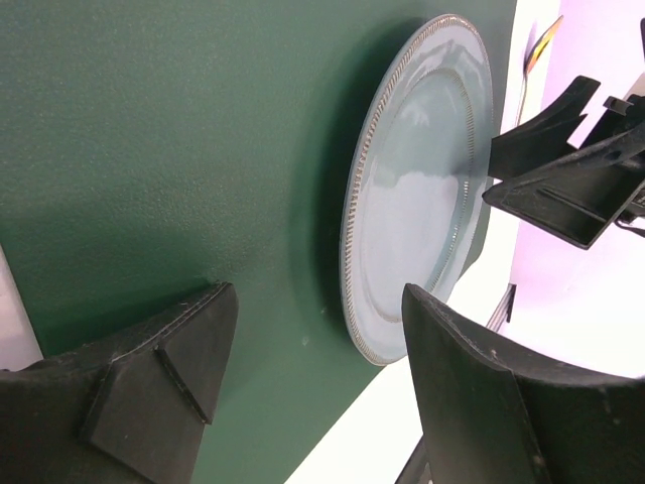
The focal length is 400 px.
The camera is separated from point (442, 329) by 0.095 meters.
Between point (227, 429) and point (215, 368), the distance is 0.062 meters.
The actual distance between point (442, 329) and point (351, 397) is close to 0.199 meters.
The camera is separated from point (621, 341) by 0.743 meters.
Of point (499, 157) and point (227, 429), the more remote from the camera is point (499, 157).
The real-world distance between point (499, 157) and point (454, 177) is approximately 0.063 meters.
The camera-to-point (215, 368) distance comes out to 0.129 meters.
